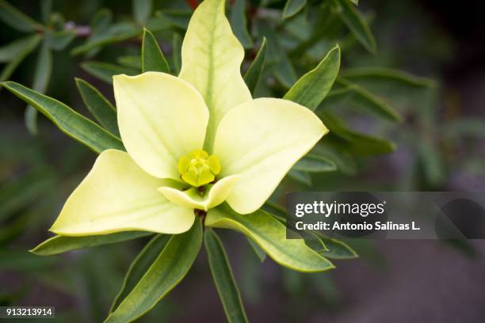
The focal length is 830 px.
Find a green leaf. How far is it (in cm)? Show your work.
Location: (270, 237)
Opposite edges: (211, 209), (332, 267)
Size in the image = √((332 − 211)² + (267 − 209)²) = 134 px
Real size ≈ 2.2 cm
Depth = focal length × real size ÷ size in the image = 830 × 2.2 ÷ 134 = 13.6 cm
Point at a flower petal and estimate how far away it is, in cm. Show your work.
Location: (119, 202)
Opposite edges: (68, 200), (192, 210)
Size in the image = √((192 − 68)² + (210 − 200)²) = 124 px
Real size ≈ 2.1 cm
Depth = focal length × real size ÷ size in the image = 830 × 2.1 ÷ 124 = 14.1 cm
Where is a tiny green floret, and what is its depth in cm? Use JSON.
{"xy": [198, 168], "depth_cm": 14.4}
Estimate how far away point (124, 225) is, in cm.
13.5
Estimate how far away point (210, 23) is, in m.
0.145
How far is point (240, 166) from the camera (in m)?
0.145
